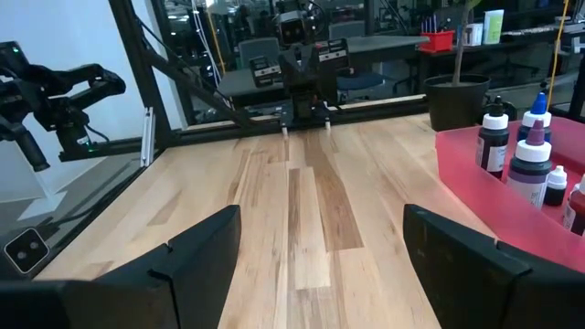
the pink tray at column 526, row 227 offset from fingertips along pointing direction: 136 millimeters
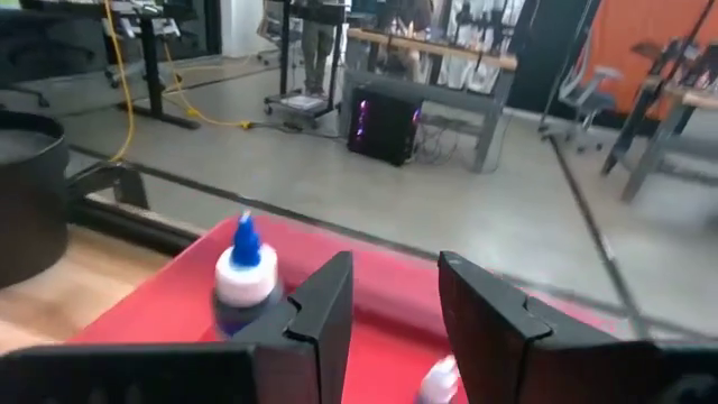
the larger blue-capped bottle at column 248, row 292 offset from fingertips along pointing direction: 46 millimeters
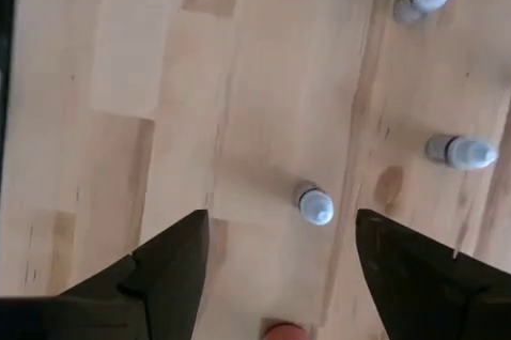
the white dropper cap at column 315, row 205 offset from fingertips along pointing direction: 72 millimeters
